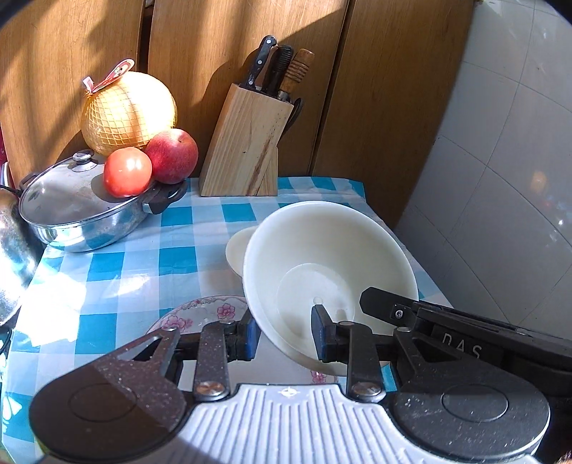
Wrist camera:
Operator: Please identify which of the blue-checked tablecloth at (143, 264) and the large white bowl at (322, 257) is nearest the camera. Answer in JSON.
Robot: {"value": "large white bowl"}
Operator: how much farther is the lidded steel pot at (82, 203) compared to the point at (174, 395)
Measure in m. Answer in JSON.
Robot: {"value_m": 0.216}
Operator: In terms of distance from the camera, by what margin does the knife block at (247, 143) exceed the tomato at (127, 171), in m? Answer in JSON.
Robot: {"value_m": 0.176}
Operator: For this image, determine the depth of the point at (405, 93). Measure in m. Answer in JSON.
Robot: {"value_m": 0.525}
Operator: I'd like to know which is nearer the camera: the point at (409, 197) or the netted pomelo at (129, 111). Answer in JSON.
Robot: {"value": "netted pomelo at (129, 111)"}
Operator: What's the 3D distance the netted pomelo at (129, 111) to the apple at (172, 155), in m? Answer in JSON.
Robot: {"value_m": 0.095}
